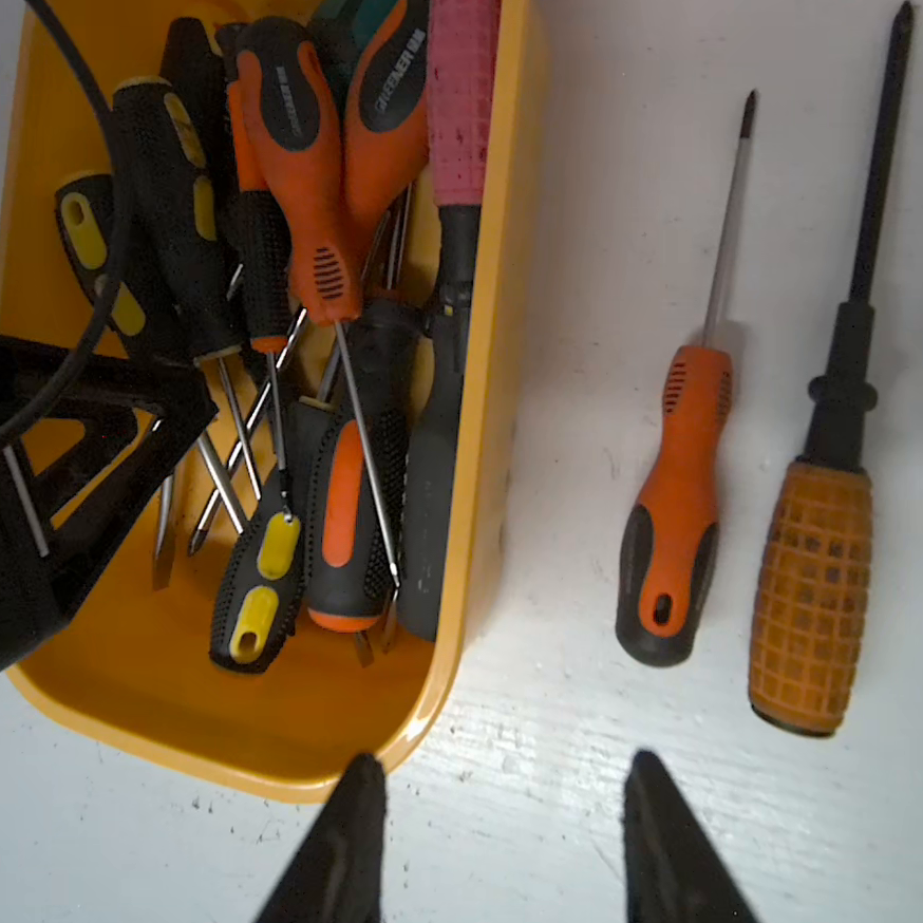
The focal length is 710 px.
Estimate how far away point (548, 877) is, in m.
0.22
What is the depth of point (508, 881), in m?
0.23
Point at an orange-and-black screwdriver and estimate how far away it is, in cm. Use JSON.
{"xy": [811, 571], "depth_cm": 18.0}
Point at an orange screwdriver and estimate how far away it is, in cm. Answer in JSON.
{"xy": [671, 528], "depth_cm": 19.2}
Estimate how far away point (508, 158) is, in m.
0.17
